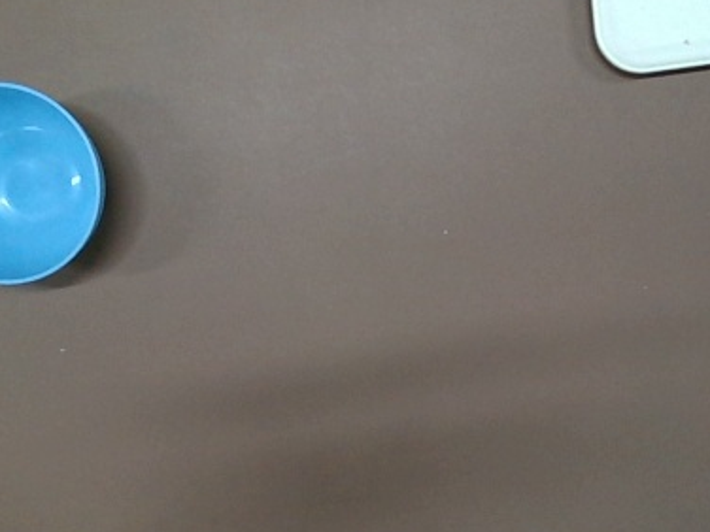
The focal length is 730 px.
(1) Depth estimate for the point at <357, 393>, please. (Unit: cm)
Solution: Approx. 55.3cm.
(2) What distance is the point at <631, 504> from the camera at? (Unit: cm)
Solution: Approx. 55.9cm.
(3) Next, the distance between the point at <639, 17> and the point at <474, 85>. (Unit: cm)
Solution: Approx. 12.5cm.
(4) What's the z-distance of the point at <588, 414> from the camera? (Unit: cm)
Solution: Approx. 55.3cm.
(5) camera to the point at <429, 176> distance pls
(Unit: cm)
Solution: Approx. 53.8cm.
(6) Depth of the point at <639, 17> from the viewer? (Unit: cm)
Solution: Approx. 52.5cm.
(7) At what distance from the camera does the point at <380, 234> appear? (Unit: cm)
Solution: Approx. 54.2cm.
